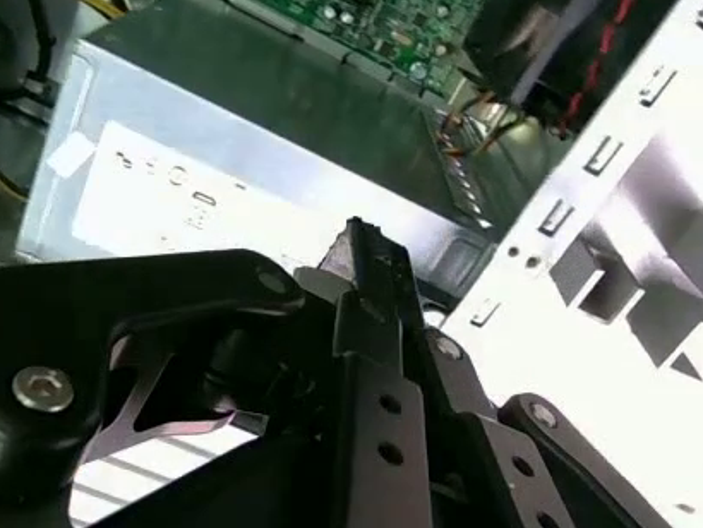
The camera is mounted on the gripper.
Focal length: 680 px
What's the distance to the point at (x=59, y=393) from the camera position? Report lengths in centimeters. 7.4
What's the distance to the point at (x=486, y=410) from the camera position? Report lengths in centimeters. 11.6
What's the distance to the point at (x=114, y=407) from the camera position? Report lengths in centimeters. 9.5
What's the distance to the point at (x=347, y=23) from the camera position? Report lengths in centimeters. 32.0
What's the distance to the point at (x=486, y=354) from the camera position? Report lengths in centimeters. 22.8
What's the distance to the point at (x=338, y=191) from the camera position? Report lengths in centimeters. 21.6
